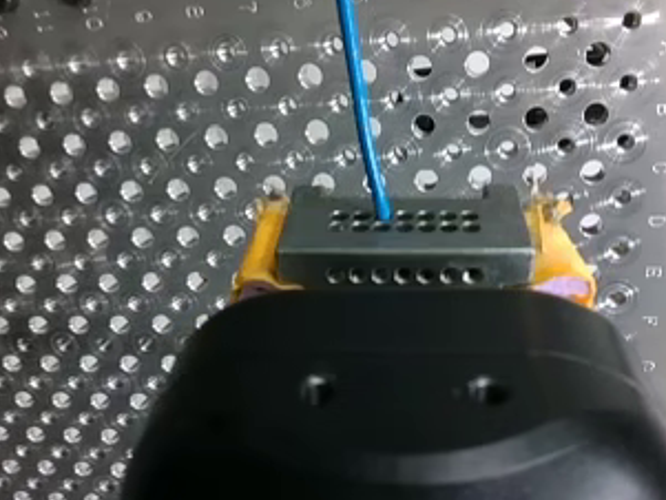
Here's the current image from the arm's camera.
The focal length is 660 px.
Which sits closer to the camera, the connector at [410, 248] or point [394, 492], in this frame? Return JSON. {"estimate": "point [394, 492]"}
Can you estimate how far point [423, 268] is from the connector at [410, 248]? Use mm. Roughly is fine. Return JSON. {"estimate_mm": 4}
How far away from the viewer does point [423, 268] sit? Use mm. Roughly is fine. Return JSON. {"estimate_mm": 110}
